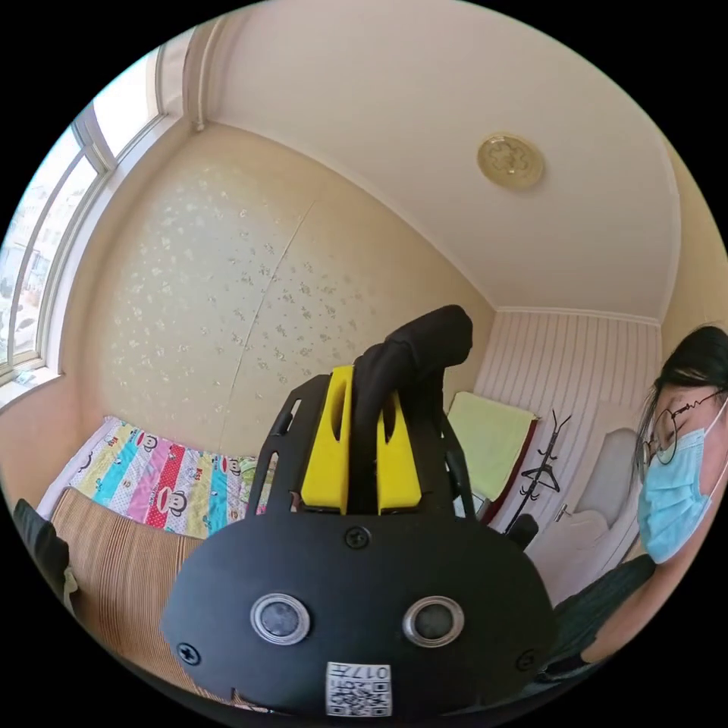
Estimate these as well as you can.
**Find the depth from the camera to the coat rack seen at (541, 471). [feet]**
6.4 feet

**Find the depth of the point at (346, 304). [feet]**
6.5 feet

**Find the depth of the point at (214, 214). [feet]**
3.9 feet

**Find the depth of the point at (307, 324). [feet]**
6.0 feet

